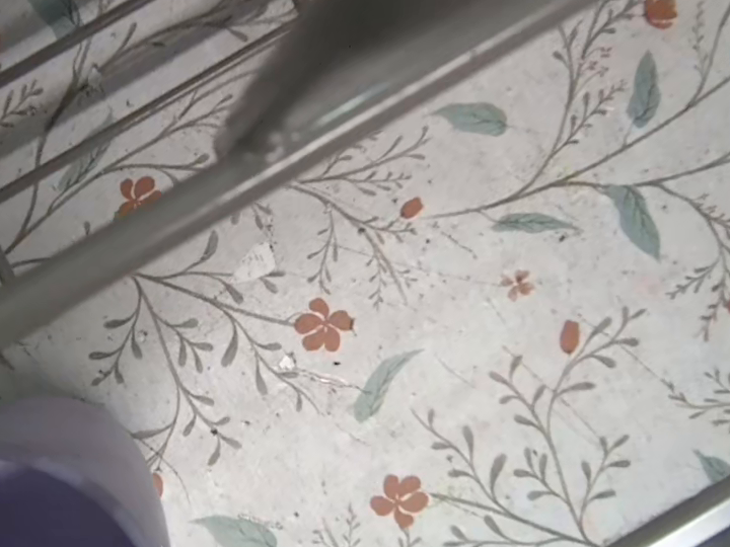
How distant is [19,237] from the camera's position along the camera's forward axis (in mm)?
206

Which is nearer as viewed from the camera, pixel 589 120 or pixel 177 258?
pixel 177 258

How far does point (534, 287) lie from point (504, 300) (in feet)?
0.038

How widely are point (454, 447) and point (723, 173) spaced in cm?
13.0

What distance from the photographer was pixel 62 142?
20.9 centimetres

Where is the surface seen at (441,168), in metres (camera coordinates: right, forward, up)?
(0.023, 0.246, 0.033)

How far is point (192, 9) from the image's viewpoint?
0.220 m

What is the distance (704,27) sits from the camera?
27.1cm

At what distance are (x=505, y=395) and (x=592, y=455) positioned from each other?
0.126 feet

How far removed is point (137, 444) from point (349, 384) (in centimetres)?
7.5

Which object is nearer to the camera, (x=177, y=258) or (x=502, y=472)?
(x=177, y=258)

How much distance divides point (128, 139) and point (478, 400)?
147 millimetres

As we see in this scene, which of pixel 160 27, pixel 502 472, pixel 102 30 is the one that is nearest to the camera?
pixel 102 30

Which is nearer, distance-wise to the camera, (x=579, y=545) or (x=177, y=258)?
(x=177, y=258)

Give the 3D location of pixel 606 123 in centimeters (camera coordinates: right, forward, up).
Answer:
(7.9, 26.3, 4.8)

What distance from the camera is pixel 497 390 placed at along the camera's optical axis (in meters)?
0.254

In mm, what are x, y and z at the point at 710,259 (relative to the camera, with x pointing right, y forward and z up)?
(116, 275, 4)

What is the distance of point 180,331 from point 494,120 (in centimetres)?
12.7

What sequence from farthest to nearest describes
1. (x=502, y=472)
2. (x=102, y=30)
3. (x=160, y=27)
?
(x=502, y=472) > (x=160, y=27) > (x=102, y=30)

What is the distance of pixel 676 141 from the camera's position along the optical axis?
270 mm

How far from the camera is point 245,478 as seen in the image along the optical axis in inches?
9.05

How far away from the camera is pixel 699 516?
0.278 m

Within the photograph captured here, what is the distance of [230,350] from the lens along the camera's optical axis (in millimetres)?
227
